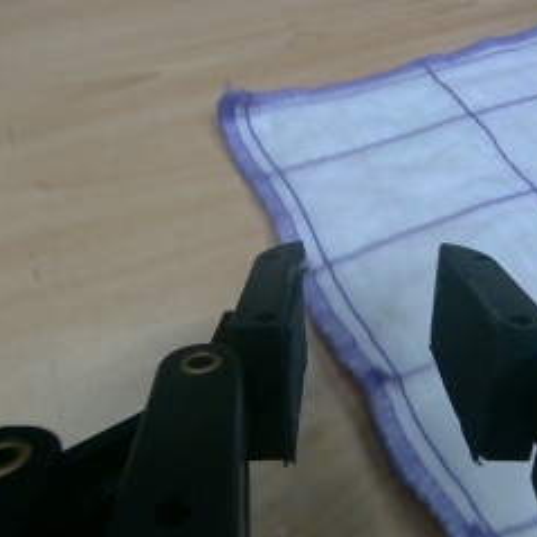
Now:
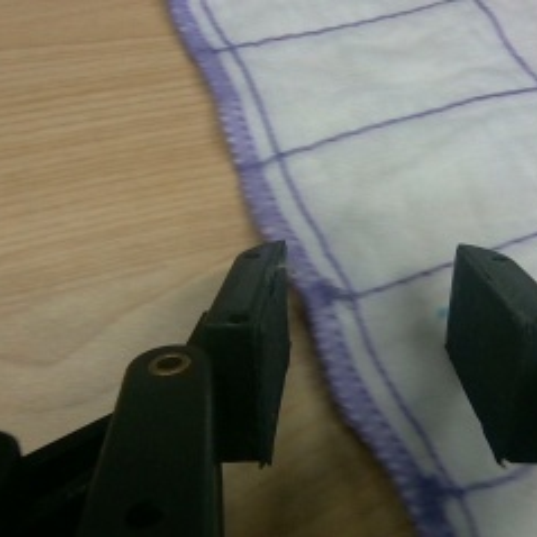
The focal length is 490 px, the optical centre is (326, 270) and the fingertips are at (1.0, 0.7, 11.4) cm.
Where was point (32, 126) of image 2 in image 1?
[128, 249]
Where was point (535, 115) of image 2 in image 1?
[530, 216]
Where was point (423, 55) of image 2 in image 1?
[435, 168]
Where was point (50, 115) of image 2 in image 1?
[141, 239]
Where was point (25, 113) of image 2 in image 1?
[121, 238]
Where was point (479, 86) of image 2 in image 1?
[483, 193]
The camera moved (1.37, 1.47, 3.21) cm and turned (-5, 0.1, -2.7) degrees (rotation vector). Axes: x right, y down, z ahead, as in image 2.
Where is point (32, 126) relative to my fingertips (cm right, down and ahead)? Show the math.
In image 1: (128, 249)
Lens distortion: small
Without the rotation = (128, 249) rotated by (5, -0.1, 2.7) degrees = (128, 196)
Parallax in x = 128 - 32 = 96 px
Pixels from centre = 128 - 326 = -198 px
Depth = (focal length * move right - pixels from centre * move ahead) / parallax = (490 * 1.37 - (-198) * 3.21) / 96 = (671.3 - (-635.58)) / 96 = 1306.88 / 96 = 13.6 cm
Right of the camera = (x - centre x) * depth / focal length = (32 - 326) * 13.6 / 490 = -8.2 cm
Down from the camera = (y - centre y) * depth / focal length = (126 - 270) * 13.6 / 490 = -4.0 cm
Offset = (right, down, depth) - fingertips = (-8.2, -4.0, 13.6) - (1.0, 0.7, 11.4) = (-9.2, -4.7, 2.2) cm
Between the fingers? no
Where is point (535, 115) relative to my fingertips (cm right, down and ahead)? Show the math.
In image 1: (530, 216)
Lens distortion: small
Without the rotation = (530, 216) rotated by (5, -0.1, 2.7) degrees = (535, 182)
Parallax in y = 182 - 115 = 67 px
Pixels from centre = 182 - 270 = -88 px
Depth = (focal length * move down - pixels from centre * move ahead) / parallax = (490 * 1.47 - (-88) * 3.21) / 67 = (720.3 - (-282.48)) / 67 = 1002.78 / 67 = 15.0 cm
Right of the camera = (x - centre x) * depth / focal length = (535 - 326) * 15.0 / 490 = 6.4 cm
Down from the camera = (y - centre y) * depth / focal length = (115 - 270) * 15.0 / 490 = -4.7 cm
Offset = (right, down, depth) - fingertips = (6.4, -4.7, 15.0) - (1.0, 0.7, 11.4) = (5.4, -5.4, 3.6) cm
Between the fingers? no
